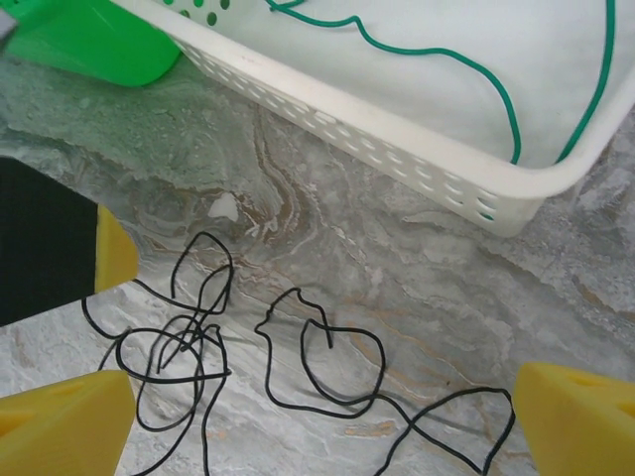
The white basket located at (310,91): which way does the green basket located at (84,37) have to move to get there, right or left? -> Right
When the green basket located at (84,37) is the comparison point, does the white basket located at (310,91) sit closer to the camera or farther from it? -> Closer
